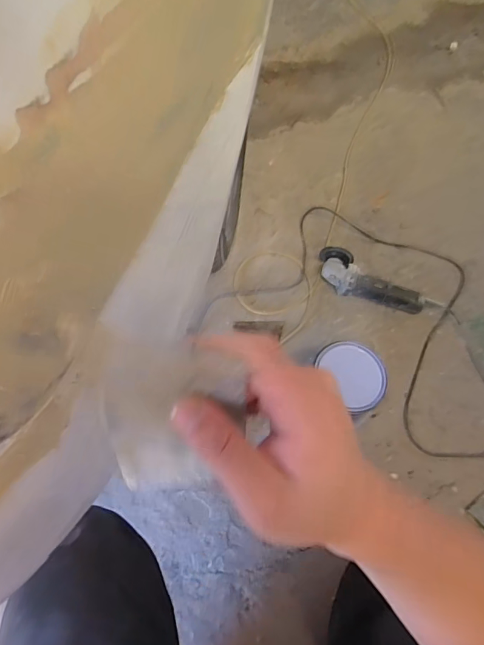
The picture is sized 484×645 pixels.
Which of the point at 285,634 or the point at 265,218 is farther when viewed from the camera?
the point at 265,218

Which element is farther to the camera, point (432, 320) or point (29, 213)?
point (432, 320)

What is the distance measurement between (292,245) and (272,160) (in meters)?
0.33

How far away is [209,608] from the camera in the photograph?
0.82 metres

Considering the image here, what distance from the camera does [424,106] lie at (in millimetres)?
1547

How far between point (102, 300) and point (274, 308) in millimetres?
806

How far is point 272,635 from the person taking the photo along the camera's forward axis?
2.615 feet

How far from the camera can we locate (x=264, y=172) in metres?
1.34

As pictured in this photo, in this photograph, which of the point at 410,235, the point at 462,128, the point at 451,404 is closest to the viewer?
the point at 451,404

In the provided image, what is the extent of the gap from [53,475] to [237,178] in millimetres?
1028

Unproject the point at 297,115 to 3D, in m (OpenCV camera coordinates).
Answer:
(0.196, -0.730, 1.491)

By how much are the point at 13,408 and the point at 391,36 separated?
205.2cm

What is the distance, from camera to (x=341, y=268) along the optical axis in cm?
111.1

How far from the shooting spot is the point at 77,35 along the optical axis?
230 mm

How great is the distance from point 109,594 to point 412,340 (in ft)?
2.91

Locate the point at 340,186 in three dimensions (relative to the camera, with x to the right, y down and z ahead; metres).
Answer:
(0.315, -0.430, 1.338)

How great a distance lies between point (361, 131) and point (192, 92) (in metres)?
1.25

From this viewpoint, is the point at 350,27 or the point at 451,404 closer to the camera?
the point at 451,404

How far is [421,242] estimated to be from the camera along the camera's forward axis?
1.30 meters

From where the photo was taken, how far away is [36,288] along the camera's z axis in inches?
10.10

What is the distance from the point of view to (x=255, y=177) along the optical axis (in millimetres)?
1324

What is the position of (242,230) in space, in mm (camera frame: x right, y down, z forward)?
(3, -268, 1240)

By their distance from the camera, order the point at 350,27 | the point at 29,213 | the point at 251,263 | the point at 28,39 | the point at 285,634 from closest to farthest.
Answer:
the point at 28,39
the point at 29,213
the point at 285,634
the point at 251,263
the point at 350,27
